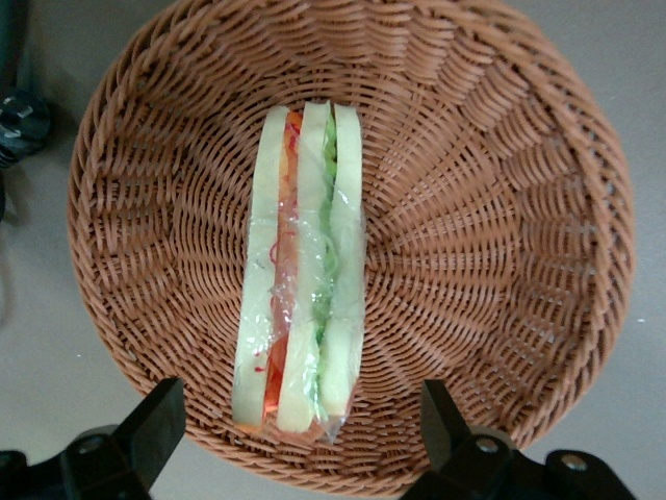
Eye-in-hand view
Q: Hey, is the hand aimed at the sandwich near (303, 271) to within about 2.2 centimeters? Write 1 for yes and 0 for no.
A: 0
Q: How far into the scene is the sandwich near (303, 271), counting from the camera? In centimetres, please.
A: 16.1
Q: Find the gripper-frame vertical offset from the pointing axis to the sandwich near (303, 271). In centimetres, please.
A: up 4.6
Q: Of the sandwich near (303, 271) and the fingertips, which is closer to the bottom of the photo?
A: the fingertips
